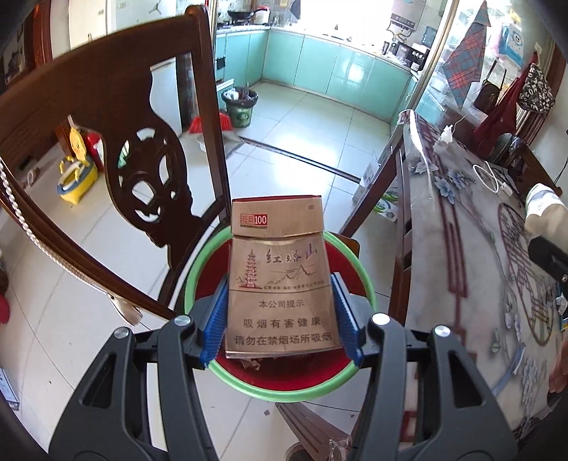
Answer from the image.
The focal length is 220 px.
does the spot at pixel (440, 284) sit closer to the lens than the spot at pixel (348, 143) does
Yep
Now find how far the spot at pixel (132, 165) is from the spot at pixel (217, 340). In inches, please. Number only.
11.3
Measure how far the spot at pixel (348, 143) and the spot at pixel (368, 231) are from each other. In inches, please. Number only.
36.1
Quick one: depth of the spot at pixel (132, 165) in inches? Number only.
10.0
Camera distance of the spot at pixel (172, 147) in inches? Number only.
12.8
